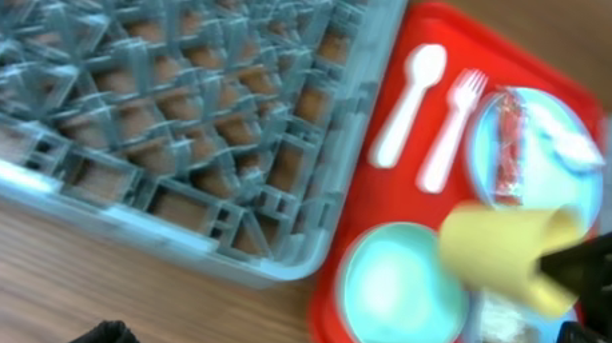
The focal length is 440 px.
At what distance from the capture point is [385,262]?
40.4 centimetres

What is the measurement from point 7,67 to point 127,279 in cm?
18.5

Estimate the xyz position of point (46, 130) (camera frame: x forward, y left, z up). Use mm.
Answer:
(343, 193, 30)

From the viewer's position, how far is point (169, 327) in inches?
13.73

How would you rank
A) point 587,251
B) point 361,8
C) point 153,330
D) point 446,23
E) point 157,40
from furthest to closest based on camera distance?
point 446,23 > point 361,8 > point 157,40 > point 153,330 > point 587,251

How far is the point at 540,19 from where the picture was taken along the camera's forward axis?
0.55m

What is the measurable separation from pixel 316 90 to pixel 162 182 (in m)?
0.17

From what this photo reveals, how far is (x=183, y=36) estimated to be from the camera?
0.40 metres

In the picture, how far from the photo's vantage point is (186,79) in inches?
15.03

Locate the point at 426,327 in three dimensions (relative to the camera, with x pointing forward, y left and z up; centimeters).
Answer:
(38.1, -11.1, -14.3)

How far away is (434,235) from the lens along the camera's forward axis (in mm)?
377

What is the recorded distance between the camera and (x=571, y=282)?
0.26 m

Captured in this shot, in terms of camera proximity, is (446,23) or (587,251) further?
(446,23)

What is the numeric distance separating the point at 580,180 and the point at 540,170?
0.197ft

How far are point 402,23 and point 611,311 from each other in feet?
1.15

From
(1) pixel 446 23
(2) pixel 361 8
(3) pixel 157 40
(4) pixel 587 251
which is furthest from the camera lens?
(1) pixel 446 23

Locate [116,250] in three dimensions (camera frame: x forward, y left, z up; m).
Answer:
(0.353, 0.148, -0.062)

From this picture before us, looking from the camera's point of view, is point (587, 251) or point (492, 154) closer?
point (587, 251)

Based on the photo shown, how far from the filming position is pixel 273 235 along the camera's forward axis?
0.38 m

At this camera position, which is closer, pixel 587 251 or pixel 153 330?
pixel 587 251

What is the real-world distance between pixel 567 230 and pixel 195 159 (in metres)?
0.29

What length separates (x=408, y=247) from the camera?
40.3 centimetres

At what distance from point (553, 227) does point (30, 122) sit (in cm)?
37.8
